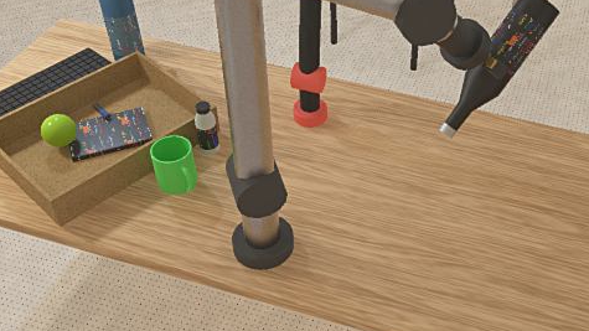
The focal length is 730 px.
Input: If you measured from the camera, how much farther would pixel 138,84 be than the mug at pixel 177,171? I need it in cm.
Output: 31 cm more distance.
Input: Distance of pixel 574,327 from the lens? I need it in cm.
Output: 129 cm.
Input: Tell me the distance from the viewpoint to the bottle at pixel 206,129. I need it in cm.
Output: About 162 cm from the camera.
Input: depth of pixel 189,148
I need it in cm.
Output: 158 cm from the camera.
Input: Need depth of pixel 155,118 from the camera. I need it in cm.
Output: Approximately 176 cm.
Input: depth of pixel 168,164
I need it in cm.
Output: 153 cm from the camera.
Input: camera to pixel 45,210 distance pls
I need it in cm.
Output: That's 156 cm.
